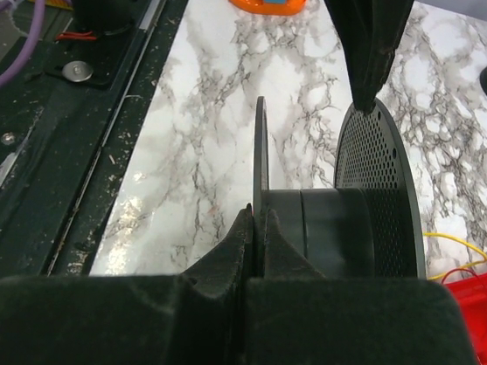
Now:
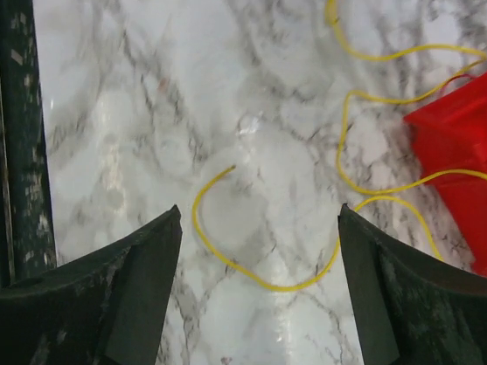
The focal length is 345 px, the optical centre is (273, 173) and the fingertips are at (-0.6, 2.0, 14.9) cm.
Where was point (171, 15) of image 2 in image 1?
[237, 160]
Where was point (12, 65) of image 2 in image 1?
[106, 163]
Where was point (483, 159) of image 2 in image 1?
[477, 351]
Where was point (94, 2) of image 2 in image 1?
[184, 137]
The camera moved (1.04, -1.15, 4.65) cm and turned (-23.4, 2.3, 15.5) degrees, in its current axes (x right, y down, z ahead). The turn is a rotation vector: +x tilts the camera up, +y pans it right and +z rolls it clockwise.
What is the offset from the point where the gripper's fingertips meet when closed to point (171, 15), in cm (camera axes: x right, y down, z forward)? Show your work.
In image 1: (237, 160)
Lens distortion: small
Without the rotation = (237, 160) rotated by (23.4, -2.3, -15.5) degrees = (196, 23)
Parallax in x = 196 − 171 = 25 px
Pixels from centre = 196 − 273 = -77 px
Depth = (focal length × move right − pixels from centre × move ahead) ÷ parallax = (345 × 1.04 − (-77) × 4.65) ÷ 25 = (358.8 − (-358.05)) ÷ 25 = 716.85 ÷ 25 = 28.7 cm
Right of the camera ≈ -8.6 cm
Down from the camera ≈ -13.4 cm
From the fingertips = (right, down, depth) − fingertips = (-8.6, -13.4, 28.7) − (-0.6, 2.0, 14.9) = (-8.0, -15.4, 13.8) cm
Between the fingers? no
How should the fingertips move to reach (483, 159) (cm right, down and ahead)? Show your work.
In image 1: (477, 351)
Lens distortion: small
Without the rotation = (477, 351) rotated by (23.4, -2.3, -15.5) degrees = (461, 145)
Parallax in x = 461 − 483 = -22 px
Pixels from centre = 461 − 273 = 188 px
Depth = (focal length × move right − pixels from centre × move ahead) ÷ parallax = (345 × 1.04 − 188 × 4.65) ÷ (-22) = (358.8 − 874.2) ÷ (-22) = -515.4 ÷ (-22) = 23.4 cm
Right of the camera ≈ 14.5 cm
Down from the camera ≈ -1.0 cm
From the fingertips = (right, down, depth) − fingertips = (14.5, -1.0, 23.4) − (-0.6, 2.0, 14.9) = (15.1, -3.0, 8.5) cm
Between the fingers? no
